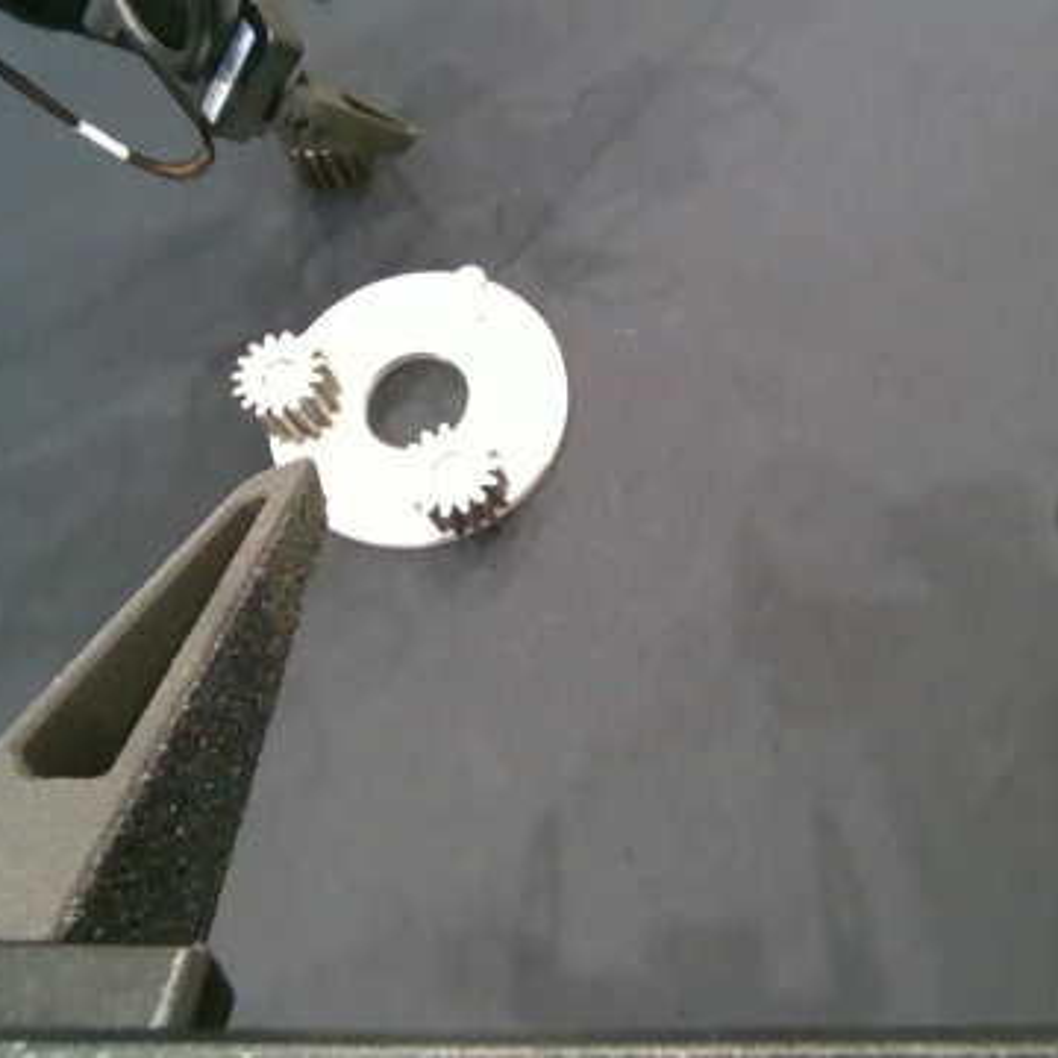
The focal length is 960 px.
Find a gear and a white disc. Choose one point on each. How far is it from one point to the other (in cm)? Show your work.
Gear: pixel (286, 386), depth ≈ 41.9 cm
White disc: pixel (451, 318), depth ≈ 44.5 cm
Offset across the image ≈ 7.7 cm
Depth offset = 44.5 - 41.9 = 2.6 cm
Straight-line distance = sqrt(offset across the image^2 + depth offset^2) = sqrt(7.7^2 + 2.6^2) = 8.1 cm
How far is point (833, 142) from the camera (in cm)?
47.1
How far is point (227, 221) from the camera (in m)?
0.49
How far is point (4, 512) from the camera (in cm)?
44.8
